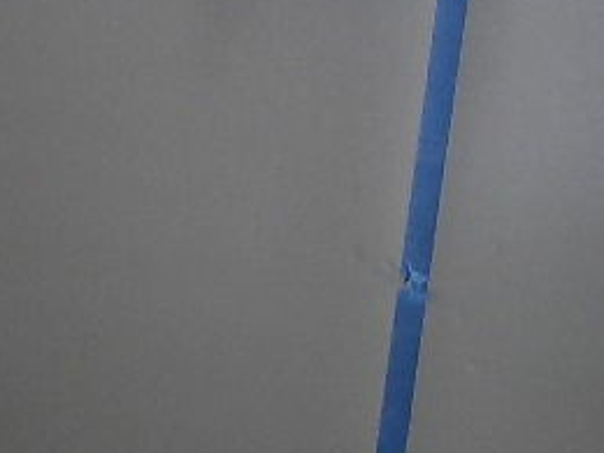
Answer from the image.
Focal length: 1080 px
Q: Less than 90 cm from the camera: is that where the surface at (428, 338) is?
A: Yep
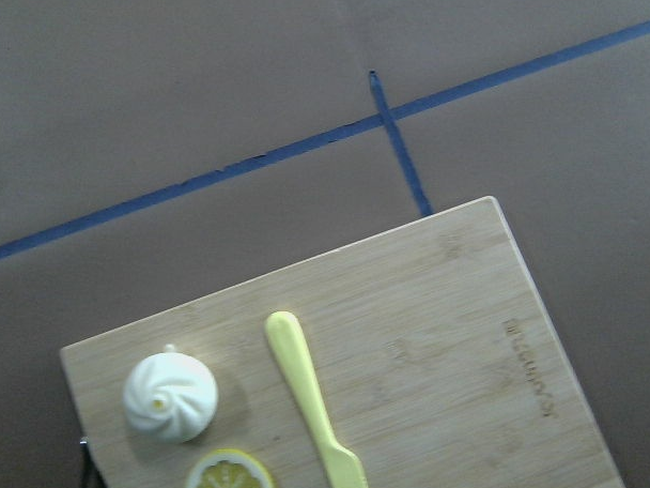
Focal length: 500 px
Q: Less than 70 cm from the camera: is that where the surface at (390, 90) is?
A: Yep
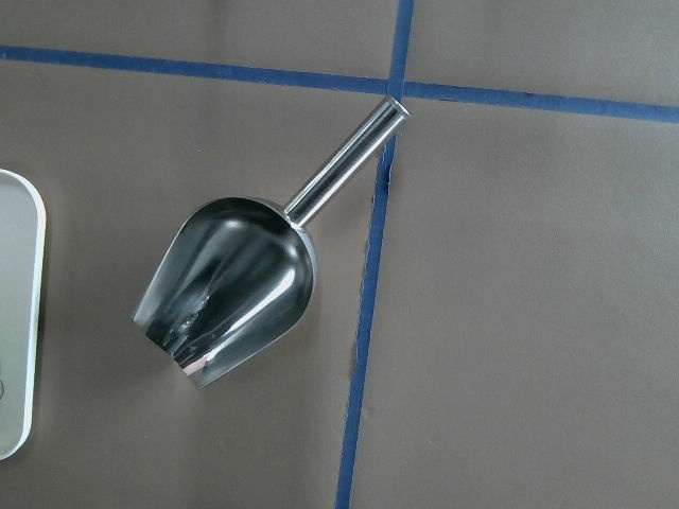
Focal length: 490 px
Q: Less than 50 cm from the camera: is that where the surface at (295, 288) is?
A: Yep
